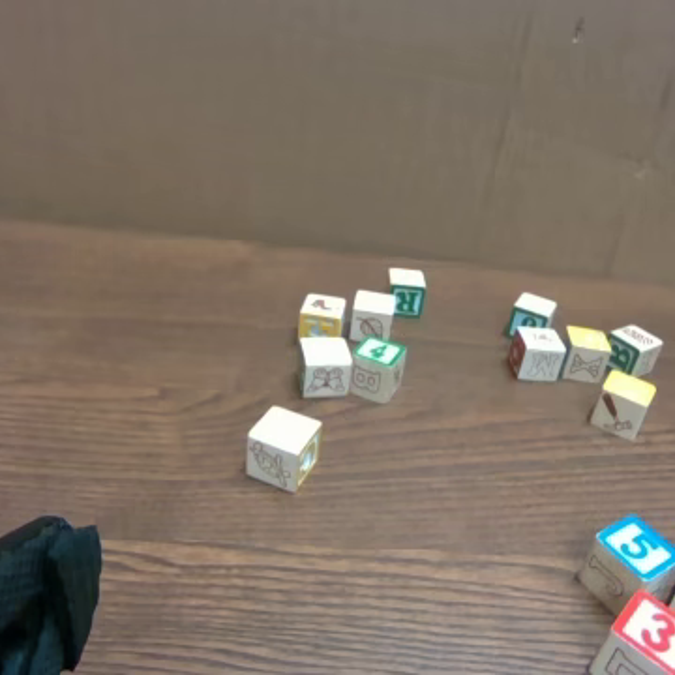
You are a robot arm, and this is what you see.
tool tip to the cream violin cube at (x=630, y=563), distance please 22.7 centimetres
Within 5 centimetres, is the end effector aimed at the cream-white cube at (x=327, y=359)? No
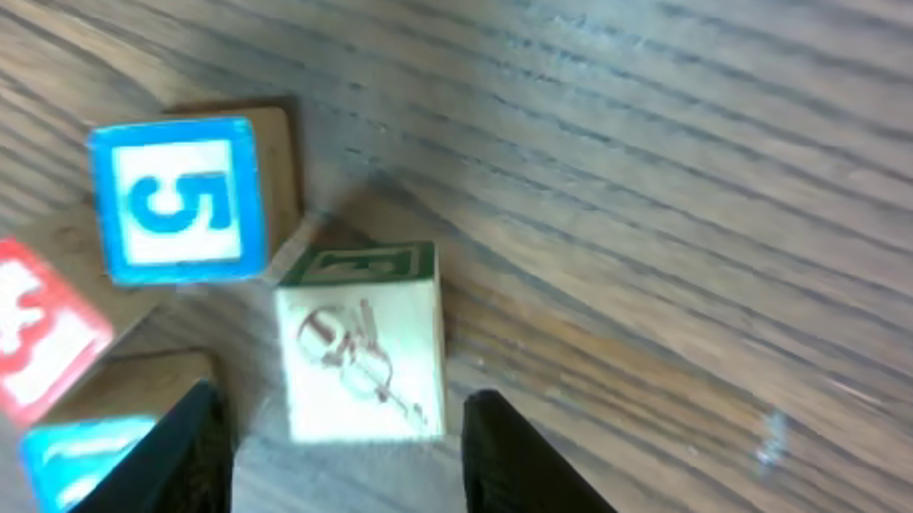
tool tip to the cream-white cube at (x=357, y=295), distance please 2.8 centimetres
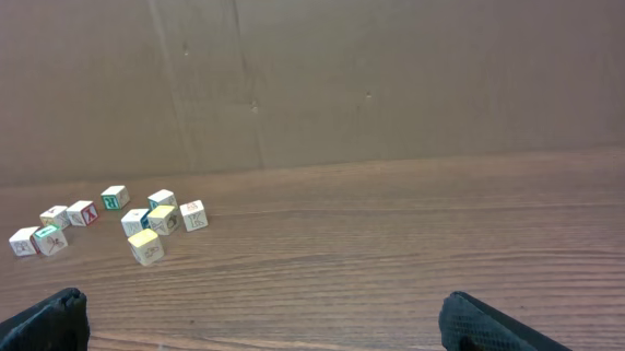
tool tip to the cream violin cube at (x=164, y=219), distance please 42.2 centimetres
